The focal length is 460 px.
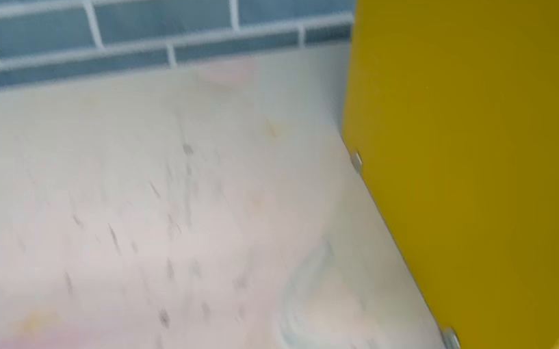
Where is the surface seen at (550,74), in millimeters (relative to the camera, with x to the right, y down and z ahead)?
(74, -24, 141)

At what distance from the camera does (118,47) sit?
0.430 meters

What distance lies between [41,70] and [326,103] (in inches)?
10.34

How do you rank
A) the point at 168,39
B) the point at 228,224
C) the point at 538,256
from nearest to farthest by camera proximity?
1. the point at 538,256
2. the point at 228,224
3. the point at 168,39

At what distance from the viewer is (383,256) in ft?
0.805

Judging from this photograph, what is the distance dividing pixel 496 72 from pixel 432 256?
0.082m

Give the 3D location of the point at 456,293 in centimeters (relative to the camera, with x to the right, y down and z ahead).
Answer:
(7.3, 4.8, 19.5)

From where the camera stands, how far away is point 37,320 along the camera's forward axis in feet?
0.701

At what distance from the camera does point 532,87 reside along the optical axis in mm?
148

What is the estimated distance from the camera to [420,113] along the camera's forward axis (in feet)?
0.705

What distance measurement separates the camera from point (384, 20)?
9.67 inches

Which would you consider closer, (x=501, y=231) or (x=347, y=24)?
(x=501, y=231)

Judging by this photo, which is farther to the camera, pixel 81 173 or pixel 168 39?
pixel 168 39

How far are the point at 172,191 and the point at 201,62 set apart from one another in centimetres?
16.7

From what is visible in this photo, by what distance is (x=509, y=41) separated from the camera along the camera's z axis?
0.157 meters

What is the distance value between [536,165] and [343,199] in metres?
0.140

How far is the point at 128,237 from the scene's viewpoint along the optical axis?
0.258 metres

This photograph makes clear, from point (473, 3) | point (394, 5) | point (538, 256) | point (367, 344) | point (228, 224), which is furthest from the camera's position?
point (228, 224)

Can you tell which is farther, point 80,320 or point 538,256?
point 80,320

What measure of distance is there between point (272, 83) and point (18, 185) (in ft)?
0.670

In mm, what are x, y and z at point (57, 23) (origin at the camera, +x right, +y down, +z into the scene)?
(-195, -118, 407)

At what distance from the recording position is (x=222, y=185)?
0.293 metres
